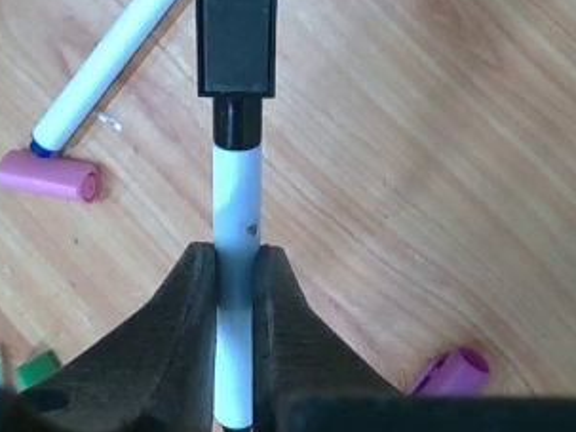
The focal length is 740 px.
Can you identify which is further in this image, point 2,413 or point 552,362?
point 552,362

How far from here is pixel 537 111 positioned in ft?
0.590

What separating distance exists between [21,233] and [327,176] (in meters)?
0.105

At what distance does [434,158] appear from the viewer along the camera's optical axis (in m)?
0.191

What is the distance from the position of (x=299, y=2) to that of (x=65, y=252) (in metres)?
0.109

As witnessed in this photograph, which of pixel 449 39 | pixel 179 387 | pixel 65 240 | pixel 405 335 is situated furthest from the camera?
pixel 65 240

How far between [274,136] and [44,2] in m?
0.081

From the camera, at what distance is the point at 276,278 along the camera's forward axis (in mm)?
125

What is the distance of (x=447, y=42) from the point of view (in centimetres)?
18.2

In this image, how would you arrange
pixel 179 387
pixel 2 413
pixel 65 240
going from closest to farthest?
1. pixel 2 413
2. pixel 179 387
3. pixel 65 240

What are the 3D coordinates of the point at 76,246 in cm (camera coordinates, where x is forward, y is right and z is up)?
(23.3, -6.7, -0.9)

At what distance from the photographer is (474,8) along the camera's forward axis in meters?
0.178

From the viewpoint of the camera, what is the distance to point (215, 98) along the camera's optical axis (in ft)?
0.418

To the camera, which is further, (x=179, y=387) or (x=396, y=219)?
(x=396, y=219)

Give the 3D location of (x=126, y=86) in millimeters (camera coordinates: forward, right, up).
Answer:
(213, -47, 38)

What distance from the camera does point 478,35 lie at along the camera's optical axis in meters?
0.180

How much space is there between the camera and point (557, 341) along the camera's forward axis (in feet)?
0.633

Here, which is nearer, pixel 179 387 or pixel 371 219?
pixel 179 387

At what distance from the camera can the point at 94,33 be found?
0.212 m

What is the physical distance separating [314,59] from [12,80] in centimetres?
9.8

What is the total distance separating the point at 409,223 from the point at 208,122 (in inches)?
2.46

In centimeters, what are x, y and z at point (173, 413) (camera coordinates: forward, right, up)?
(7.2, -1.1, -1.9)

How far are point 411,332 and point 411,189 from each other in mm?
40
